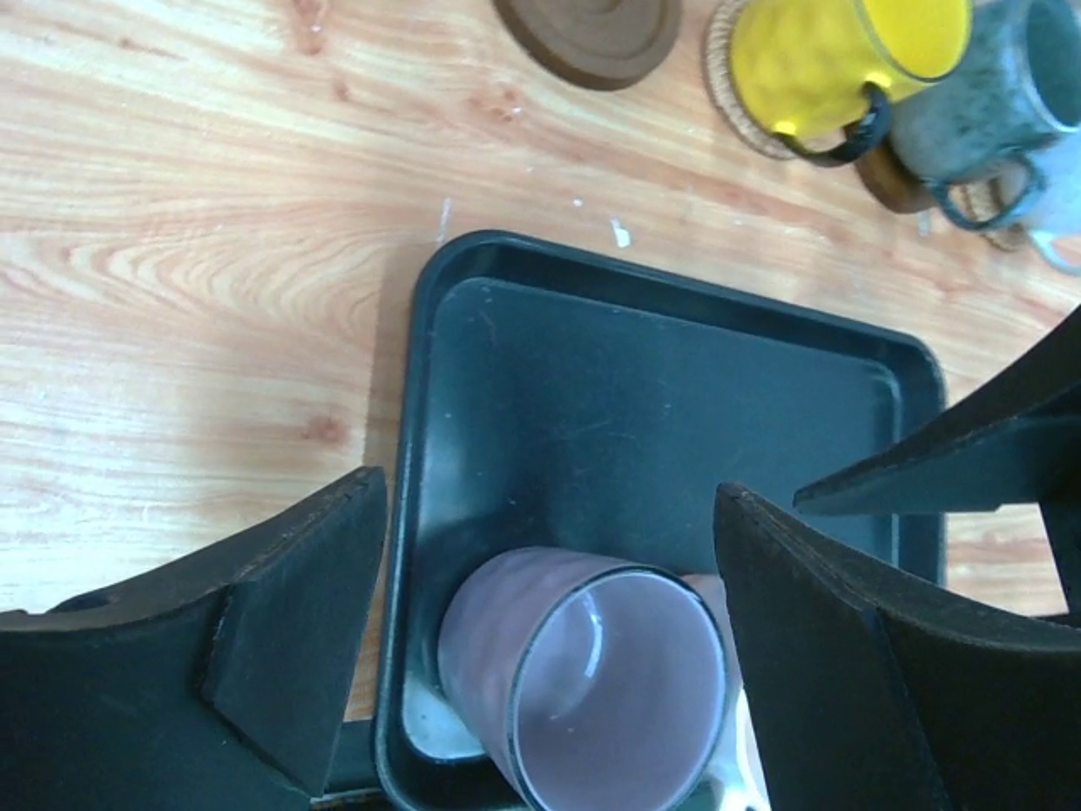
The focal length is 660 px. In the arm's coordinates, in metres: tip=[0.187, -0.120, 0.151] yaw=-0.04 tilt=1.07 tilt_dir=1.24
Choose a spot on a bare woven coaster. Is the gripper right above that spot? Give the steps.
Bare woven coaster: pixel (718, 34)
Spot straight below the gripper: (407, 489)
Gap right in the image ≈ 0.163 m
Gap up in the image ≈ 0.256 m
Image right, in the arm's axes = (cos(yaw), sin(yaw)) = (cos(-0.04), sin(-0.04)) = (0.999, -0.040)
Image up, in the arm's axes = (-sin(yaw), cos(yaw)) = (0.040, 0.999)
Move = gap right × image right + gap up × image up = 0.163 × (0.999, -0.040) + 0.256 × (0.040, 0.999) = (0.173, 0.249) m
Goal = tip + move = (0.187, -0.120) + (0.173, 0.249) = (0.360, 0.129) m
Length of the move = √(0.173² + 0.249²) = 0.303 m
Lined up (within 0.02 m)? 0.303 ≥ 0.02, so no
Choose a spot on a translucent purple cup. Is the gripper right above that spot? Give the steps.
Translucent purple cup: pixel (583, 659)
Spot straight below the gripper: (407, 489)
Gap right in the image ≈ 0.090 m
Gap up in the image ≈ -0.075 m
Image right, in the arm's axes = (cos(yaw), sin(yaw)) = (cos(-0.04), sin(-0.04)) = (0.999, -0.040)
Image up, in the arm's axes = (-sin(yaw), cos(yaw)) = (0.040, 0.999)
Move = gap right × image right + gap up × image up = 0.090 × (0.999, -0.040) + (-0.075) × (0.040, 0.999) = (0.087, -0.079) m
Goal = tip + move = (0.187, -0.120) + (0.087, -0.079) = (0.274, -0.199) m
Length of the move = √(0.087² + (-0.079)²) = 0.118 m
Lined up (within 0.02 m)? 0.118 ≥ 0.02, so no
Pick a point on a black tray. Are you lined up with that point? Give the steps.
Black tray: pixel (586, 392)
Spot straight below the gripper: (407, 489)
Gap right in the image ≈ 0.091 m
Gap up in the image ≈ 0.049 m
Image right, in the arm's axes = (cos(yaw), sin(yaw)) = (cos(-0.04), sin(-0.04)) = (0.999, -0.040)
Image up, in the arm's axes = (-sin(yaw), cos(yaw)) = (0.040, 0.999)
Move = gap right × image right + gap up × image up = 0.091 × (0.999, -0.040) + 0.049 × (0.040, 0.999) = (0.093, 0.045) m
Goal = tip + move = (0.187, -0.120) + (0.093, 0.045) = (0.280, -0.075) m
Length of the move = √(0.093² + 0.045²) = 0.103 m
Lined up (within 0.02 m)? 0.103 ≥ 0.02, so no
